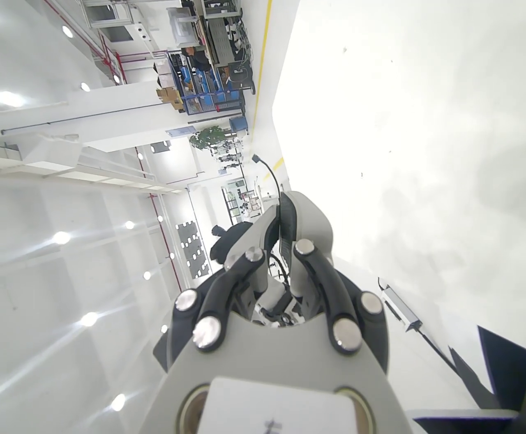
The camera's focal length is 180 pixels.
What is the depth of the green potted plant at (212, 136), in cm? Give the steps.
Real span ≈ 117.0 cm
Endpoints: (190, 143), (225, 132)
Span in pixels = √((225 − 190)² + (143 − 132)²) = 37 px
Depth = focal length × real span / span in pixels = 180 × 117.0 / 37 = 569.2 cm
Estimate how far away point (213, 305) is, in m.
0.066
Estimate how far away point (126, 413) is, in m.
3.801
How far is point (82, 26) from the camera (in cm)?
483.8
